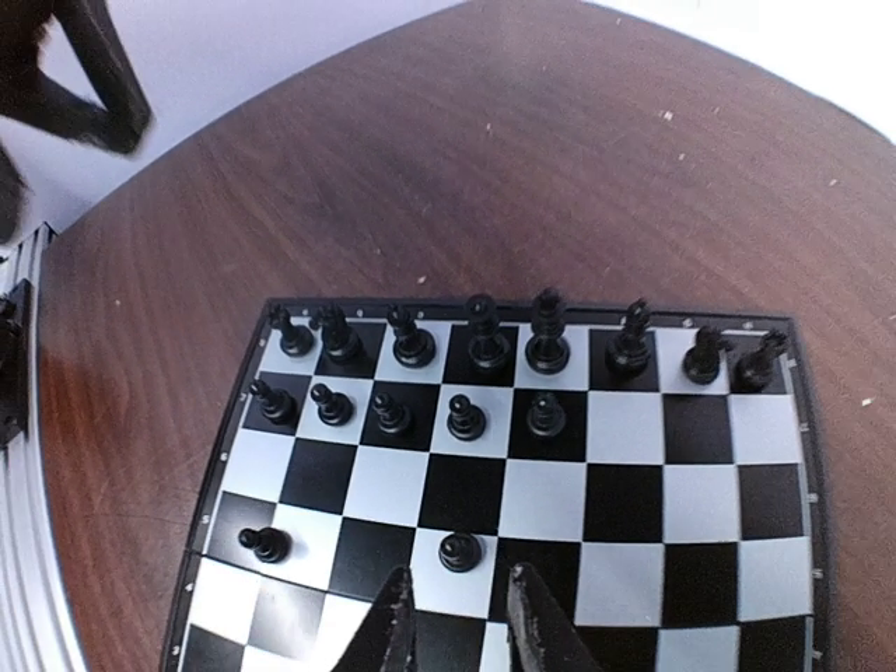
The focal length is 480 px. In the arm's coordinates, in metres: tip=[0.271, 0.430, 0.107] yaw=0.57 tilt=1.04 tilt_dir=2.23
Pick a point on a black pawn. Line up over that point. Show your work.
Black pawn: pixel (465, 416)
Spot straight below the gripper: (495, 603)
Gap right in the picture ~ -0.007 m
Gap up in the picture ~ 0.070 m
Picture right, in the arm's axes = (cos(yaw), sin(yaw)) = (cos(0.57), sin(0.57)) = (0.842, 0.540)
Picture up, in the arm's axes = (-sin(yaw), cos(yaw)) = (-0.540, 0.842)
Move = gap right * picture right + gap up * picture up = -0.007 * (0.842, 0.540) + 0.070 * (-0.540, 0.842) = (-0.044, 0.055) m
Target = tip + move = (0.271, 0.430) + (-0.044, 0.055) = (0.227, 0.485) m
Distance to move = sqrt((-0.044)**2 + 0.055**2) = 0.070 m
Lined up before the move (within 0.02 m)? 0.070 >= 0.02, so no
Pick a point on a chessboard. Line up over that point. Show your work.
Chessboard: pixel (630, 451)
Spot straight below the gripper: (495, 603)
Gap right in the picture ~ 0.056 m
Gap up in the picture ~ 0.054 m
Picture right, in the arm's axes = (cos(yaw), sin(yaw)) = (cos(0.57), sin(0.57)) = (0.842, 0.540)
Picture up, in the arm's axes = (-sin(yaw), cos(yaw)) = (-0.540, 0.842)
Move = gap right * picture right + gap up * picture up = 0.056 * (0.842, 0.540) + 0.054 * (-0.540, 0.842) = (0.018, 0.076) m
Target = tip + move = (0.271, 0.430) + (0.018, 0.076) = (0.289, 0.506) m
Distance to move = sqrt(0.018**2 + 0.076**2) = 0.078 m
Lined up before the move (within 0.02 m)? 0.078 >= 0.02, so no
